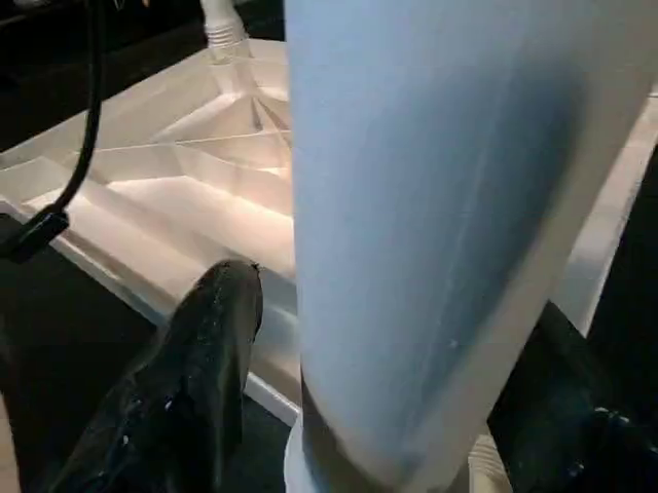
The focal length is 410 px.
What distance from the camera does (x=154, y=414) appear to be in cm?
5.3

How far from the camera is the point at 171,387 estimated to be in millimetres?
56

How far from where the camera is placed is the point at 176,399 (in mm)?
55

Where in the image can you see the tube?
[432,206]

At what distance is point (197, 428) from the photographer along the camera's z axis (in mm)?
56

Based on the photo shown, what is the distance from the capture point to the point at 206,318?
0.221 ft

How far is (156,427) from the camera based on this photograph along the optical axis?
53 mm
